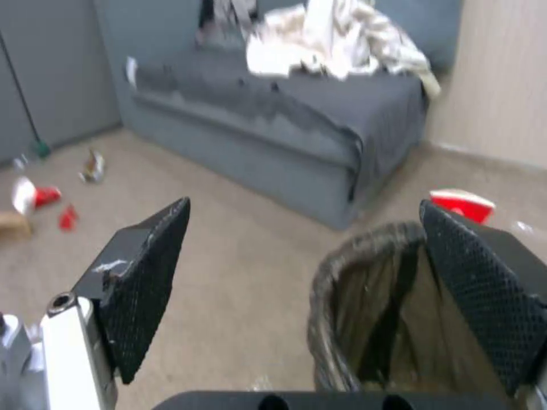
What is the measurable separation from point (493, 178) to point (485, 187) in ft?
0.276

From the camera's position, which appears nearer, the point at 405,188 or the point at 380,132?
the point at 380,132

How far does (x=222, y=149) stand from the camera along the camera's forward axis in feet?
3.483

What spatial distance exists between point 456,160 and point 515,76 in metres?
0.289

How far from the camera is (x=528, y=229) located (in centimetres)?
81.4

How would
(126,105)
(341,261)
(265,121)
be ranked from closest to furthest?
(341,261) → (265,121) → (126,105)

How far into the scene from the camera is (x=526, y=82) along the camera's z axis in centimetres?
102.6

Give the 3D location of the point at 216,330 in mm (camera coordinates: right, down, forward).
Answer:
(-125, 200, 610)

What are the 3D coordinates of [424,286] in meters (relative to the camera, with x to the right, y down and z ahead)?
(0.215, 0.083, 0.396)

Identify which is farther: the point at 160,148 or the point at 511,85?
the point at 160,148

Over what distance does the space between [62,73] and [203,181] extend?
89.5 centimetres

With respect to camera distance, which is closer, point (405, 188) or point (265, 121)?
point (265, 121)

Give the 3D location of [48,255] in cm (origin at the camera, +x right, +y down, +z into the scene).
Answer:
(-64.0, 10.0, 78.8)

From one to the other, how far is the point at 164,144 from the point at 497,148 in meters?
1.460

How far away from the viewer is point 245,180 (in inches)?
40.67

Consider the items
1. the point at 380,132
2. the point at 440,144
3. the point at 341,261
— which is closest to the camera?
the point at 341,261

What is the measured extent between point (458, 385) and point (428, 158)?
0.934m

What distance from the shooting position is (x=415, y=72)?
3.217 ft

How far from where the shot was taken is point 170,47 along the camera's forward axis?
151.1 cm

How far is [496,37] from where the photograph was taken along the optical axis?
1.036 m

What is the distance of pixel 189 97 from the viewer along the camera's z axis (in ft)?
3.500

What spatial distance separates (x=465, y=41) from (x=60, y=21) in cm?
177.3

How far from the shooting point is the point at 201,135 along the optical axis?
3.671 ft
